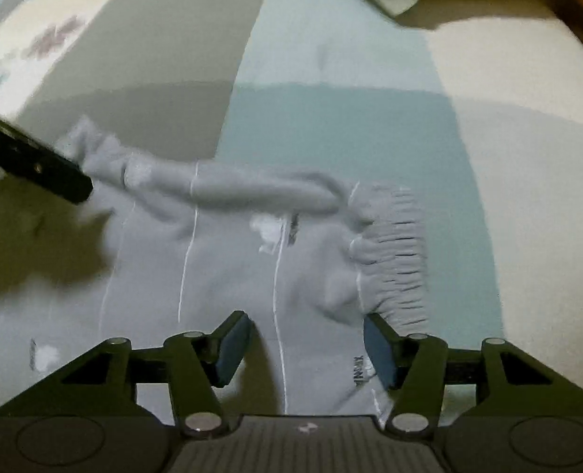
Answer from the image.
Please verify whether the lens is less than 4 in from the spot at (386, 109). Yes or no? No
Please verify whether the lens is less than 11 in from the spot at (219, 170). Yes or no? Yes
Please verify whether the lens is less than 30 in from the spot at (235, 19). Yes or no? Yes
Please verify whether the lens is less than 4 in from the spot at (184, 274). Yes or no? No
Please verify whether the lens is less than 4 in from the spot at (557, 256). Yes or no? No
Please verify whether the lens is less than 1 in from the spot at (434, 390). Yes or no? No
